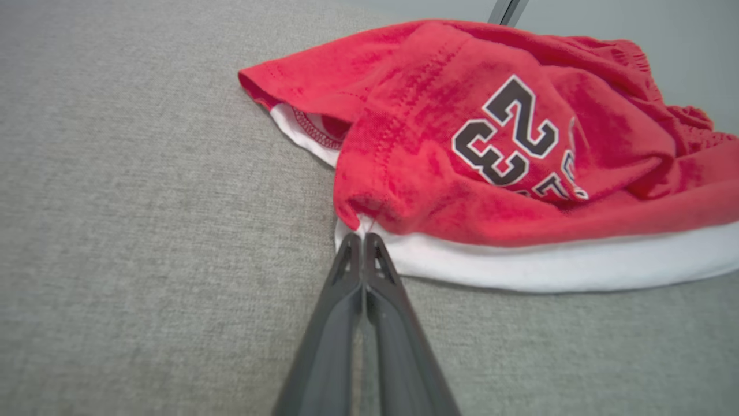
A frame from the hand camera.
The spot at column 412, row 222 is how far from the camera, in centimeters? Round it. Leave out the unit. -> 10
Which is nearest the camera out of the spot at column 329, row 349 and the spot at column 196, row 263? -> spot at column 329, row 349
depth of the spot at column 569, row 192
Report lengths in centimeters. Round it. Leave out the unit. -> 12
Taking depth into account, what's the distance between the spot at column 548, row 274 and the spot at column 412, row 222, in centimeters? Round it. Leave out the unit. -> 6
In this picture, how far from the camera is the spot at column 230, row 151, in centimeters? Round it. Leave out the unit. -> 12
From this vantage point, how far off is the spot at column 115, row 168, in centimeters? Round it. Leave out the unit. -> 11
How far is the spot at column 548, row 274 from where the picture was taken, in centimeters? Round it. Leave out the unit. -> 11
